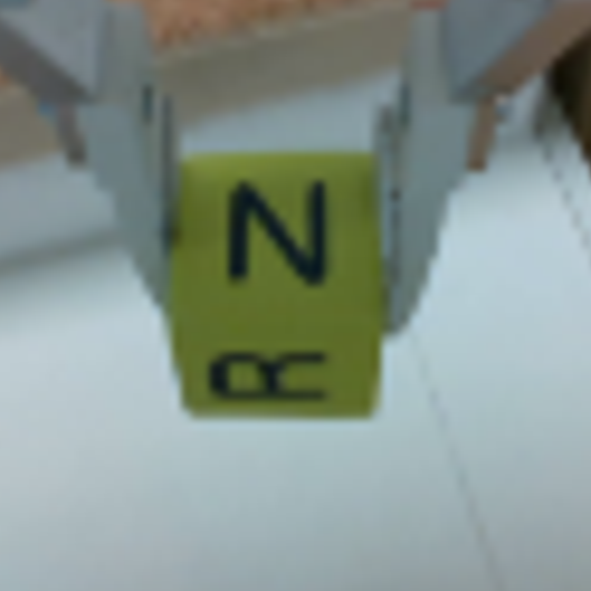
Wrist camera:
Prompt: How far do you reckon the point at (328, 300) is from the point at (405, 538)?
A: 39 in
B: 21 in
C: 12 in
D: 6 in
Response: D

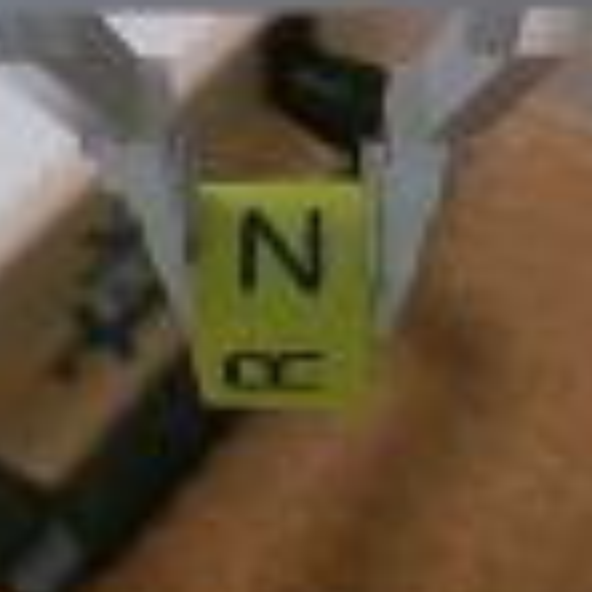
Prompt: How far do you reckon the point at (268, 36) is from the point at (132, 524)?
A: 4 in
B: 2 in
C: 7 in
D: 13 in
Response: C

